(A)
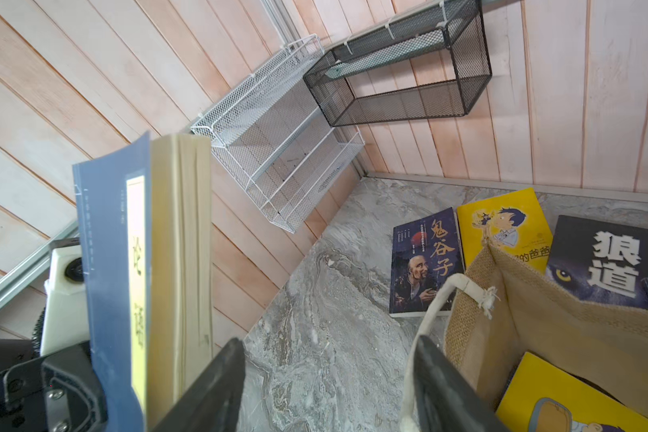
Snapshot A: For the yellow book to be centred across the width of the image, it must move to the left.
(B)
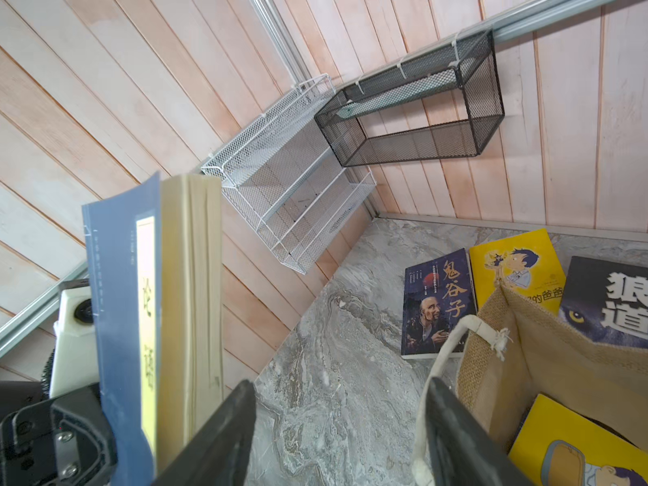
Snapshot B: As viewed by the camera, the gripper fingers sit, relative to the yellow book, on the left.
